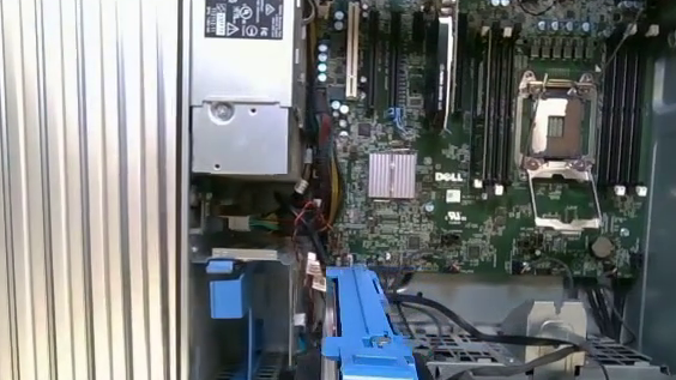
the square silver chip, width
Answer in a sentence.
I'd say 0.043 m.
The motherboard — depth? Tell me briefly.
0.442 m.
